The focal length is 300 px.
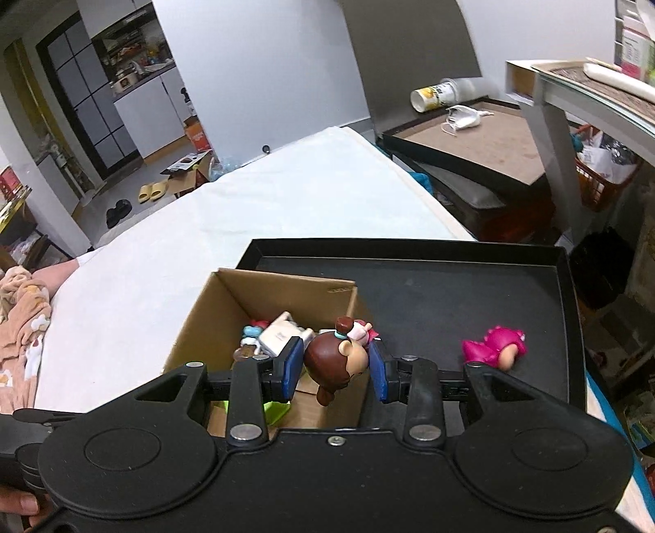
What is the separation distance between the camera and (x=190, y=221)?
58.5 centimetres

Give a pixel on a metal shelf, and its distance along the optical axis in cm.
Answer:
(573, 102), 18.3 cm

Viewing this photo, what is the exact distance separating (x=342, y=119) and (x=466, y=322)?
1620mm

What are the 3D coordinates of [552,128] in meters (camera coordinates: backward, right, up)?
(-0.253, 0.245, 0.160)

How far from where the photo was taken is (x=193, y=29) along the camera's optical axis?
0.993 metres

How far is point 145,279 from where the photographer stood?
0.499m

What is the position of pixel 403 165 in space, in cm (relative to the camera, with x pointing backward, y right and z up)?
(-61.8, 14.4, 22.6)

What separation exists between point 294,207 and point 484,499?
516mm

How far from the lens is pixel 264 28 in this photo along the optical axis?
3.684 feet

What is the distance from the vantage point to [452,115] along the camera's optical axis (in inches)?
26.36

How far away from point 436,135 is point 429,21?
0.404 meters

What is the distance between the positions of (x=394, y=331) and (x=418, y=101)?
0.655m

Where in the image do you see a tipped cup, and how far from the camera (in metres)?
(440,94), 0.672 metres

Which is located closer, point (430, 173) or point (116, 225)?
point (430, 173)

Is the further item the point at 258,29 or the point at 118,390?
the point at 258,29

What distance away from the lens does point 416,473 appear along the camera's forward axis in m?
0.045

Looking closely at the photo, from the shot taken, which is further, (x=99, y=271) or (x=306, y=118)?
(x=306, y=118)

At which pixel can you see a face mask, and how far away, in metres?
(464, 116), 0.643 metres

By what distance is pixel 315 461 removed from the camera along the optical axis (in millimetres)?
49

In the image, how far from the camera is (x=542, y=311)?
28.4 centimetres

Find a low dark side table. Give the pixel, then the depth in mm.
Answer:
(483, 139), 591 mm
